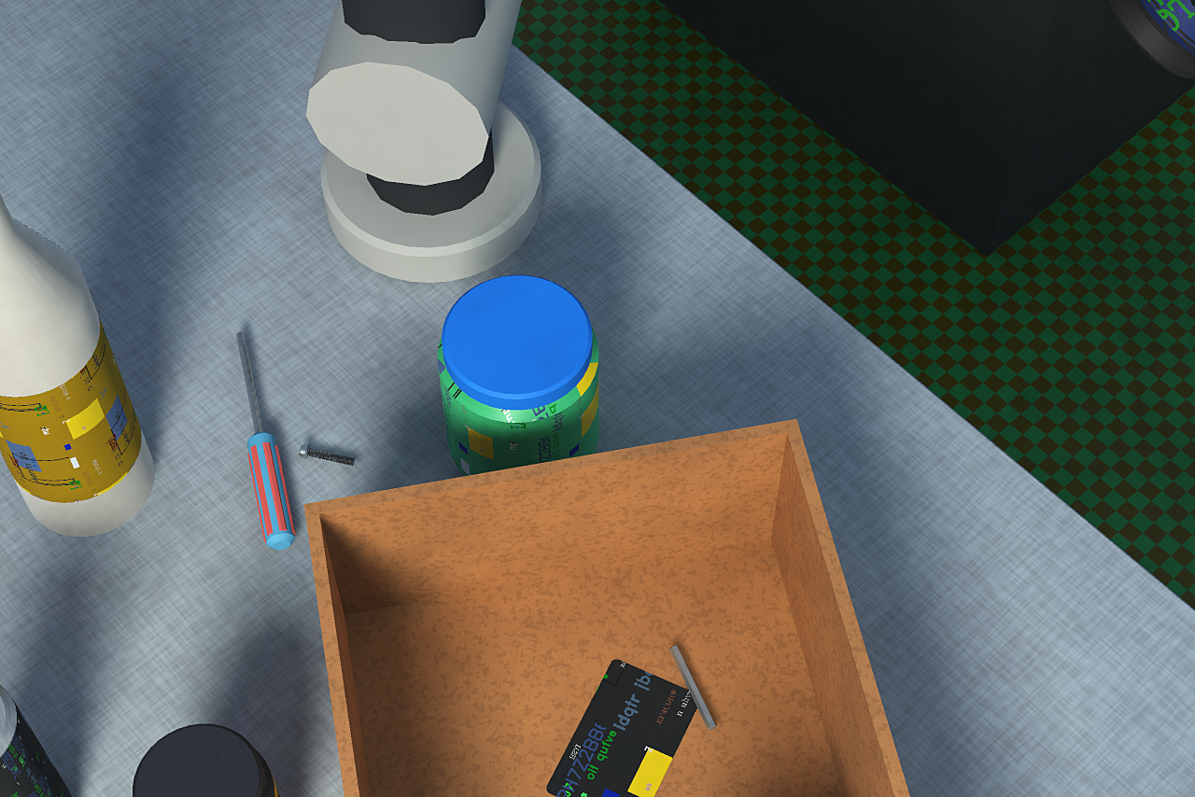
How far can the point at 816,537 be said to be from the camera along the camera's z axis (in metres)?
1.002

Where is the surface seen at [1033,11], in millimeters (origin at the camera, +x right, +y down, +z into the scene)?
(430, -381, 1942)

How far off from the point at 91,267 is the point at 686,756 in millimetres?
491

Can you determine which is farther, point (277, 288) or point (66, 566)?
point (277, 288)

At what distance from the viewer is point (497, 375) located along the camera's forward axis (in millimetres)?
1064

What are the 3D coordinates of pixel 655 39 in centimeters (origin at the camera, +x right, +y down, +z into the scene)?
(7.2, -44.4, 244.1)

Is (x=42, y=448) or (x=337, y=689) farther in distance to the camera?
(x=42, y=448)

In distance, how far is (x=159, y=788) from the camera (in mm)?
940

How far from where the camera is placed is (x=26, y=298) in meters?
0.966

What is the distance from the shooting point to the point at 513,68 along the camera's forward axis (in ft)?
4.351

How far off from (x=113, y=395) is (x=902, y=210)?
4.585ft

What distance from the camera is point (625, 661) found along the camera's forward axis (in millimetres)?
1089

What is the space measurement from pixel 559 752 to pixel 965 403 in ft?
3.896

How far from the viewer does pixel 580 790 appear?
1048 mm

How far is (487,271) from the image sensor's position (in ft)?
4.055

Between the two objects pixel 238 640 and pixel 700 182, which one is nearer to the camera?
pixel 238 640

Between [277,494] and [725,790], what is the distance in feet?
1.004
